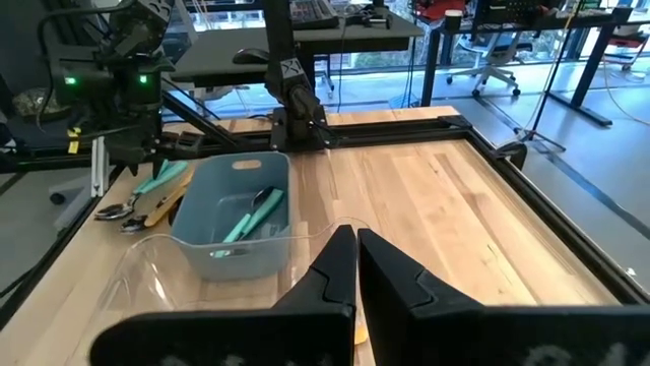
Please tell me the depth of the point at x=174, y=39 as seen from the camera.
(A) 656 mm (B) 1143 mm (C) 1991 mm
(C)
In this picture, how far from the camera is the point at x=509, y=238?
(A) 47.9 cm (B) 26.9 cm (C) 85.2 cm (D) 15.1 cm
(A)
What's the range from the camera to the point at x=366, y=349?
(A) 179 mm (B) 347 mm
(B)
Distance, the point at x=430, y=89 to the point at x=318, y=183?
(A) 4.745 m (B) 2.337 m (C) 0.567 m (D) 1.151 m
(B)
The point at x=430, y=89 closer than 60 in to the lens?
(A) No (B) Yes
(A)
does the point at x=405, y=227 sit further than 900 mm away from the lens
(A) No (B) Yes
(A)
